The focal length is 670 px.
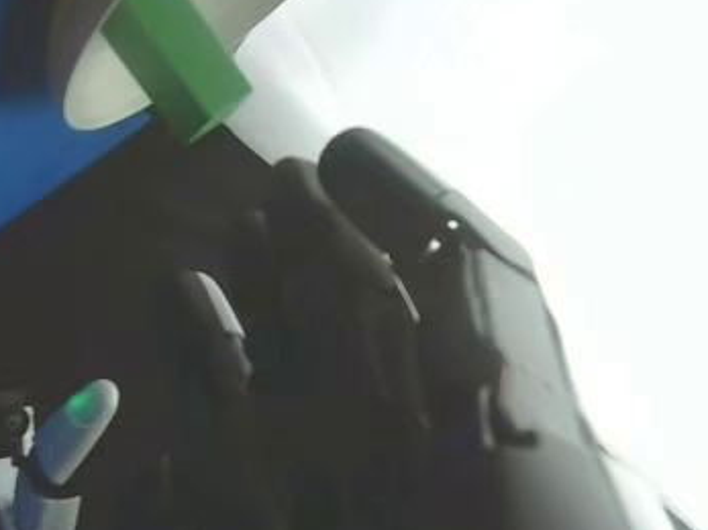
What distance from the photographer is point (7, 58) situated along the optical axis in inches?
10.01

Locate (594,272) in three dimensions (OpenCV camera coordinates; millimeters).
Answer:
(187, 7, 551)

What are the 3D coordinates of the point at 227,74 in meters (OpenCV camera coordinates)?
(-0.054, -0.081, 0.291)

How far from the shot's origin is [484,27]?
1.539ft

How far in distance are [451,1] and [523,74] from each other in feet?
0.22

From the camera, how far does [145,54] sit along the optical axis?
0.929 feet

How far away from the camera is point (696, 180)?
469mm

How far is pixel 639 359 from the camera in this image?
58.6 cm

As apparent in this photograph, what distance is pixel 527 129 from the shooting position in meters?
0.50

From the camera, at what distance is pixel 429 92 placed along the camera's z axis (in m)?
0.52

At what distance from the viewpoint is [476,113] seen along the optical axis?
1.686 feet

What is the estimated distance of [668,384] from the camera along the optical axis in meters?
0.59

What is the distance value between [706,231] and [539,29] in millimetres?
179

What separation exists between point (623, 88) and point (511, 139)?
83 millimetres

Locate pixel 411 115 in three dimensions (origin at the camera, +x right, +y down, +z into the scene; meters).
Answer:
(0.043, -0.115, 0.542)
